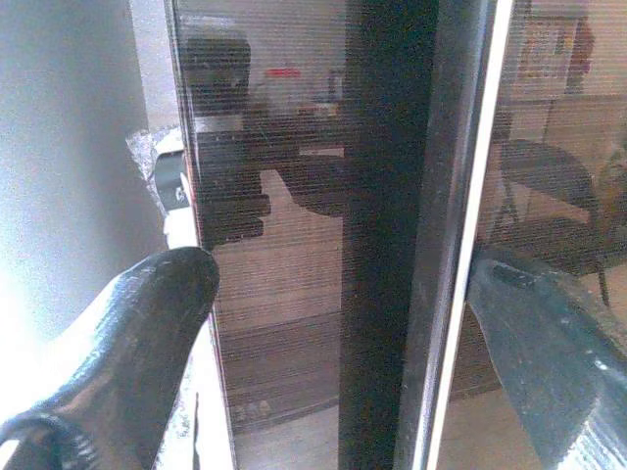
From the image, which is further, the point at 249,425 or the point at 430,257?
the point at 249,425

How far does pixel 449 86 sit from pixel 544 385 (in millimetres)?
62

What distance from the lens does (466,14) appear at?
78 mm

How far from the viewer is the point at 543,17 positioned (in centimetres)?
8.7

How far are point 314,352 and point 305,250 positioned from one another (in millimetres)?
37

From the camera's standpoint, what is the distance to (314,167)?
0.339 ft

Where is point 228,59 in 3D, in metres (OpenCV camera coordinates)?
(-0.019, -0.039, 0.088)

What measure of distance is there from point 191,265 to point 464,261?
0.199 ft

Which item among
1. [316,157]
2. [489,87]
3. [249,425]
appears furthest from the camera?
[249,425]

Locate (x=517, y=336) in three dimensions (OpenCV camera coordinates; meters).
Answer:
(0.039, 0.020, 0.075)

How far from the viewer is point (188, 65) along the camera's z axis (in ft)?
0.284

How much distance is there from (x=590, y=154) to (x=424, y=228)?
0.157ft

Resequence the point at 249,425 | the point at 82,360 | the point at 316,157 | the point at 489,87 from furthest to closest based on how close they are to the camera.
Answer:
the point at 249,425 → the point at 316,157 → the point at 489,87 → the point at 82,360

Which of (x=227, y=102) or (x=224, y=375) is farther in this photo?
(x=224, y=375)

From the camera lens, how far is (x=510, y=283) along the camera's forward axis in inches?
3.01

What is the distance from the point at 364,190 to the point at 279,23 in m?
0.046

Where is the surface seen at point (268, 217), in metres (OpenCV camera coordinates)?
(-0.012, -0.004, 0.105)

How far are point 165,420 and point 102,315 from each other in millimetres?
21

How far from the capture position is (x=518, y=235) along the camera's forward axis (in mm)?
106

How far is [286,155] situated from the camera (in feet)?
0.328

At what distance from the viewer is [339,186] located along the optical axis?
0.351 feet

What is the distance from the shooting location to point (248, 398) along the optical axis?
127mm

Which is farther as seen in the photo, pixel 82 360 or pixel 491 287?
pixel 491 287
